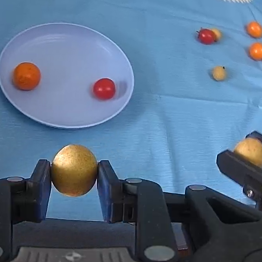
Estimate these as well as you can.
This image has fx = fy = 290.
1. Which one is closer to the lens, pixel x=93, y=107 or the yellow fruit @ x=73, y=170, in this image?
yellow fruit @ x=73, y=170
2. Estimate the distance from the camera to the plate @ x=44, y=38. Answer in cm. A rough figure will do. Just the number.
41
3. From the camera's point of view, which is nearer: pixel x=21, y=94 or pixel x=168, y=111?
pixel x=21, y=94
